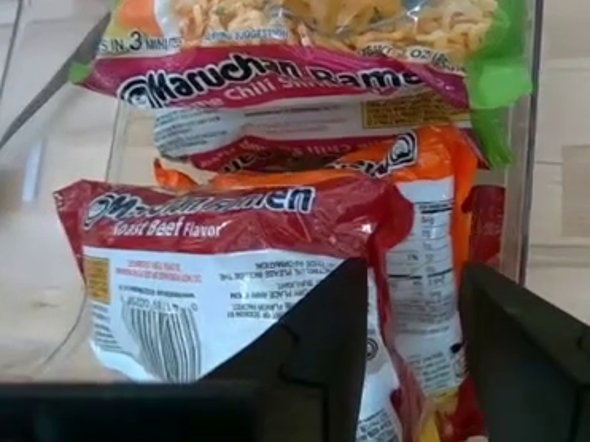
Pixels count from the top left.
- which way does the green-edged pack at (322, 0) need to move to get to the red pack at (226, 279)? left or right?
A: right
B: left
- B
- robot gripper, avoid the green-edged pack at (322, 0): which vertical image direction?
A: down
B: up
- A
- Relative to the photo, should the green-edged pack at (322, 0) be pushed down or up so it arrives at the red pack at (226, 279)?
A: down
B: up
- A
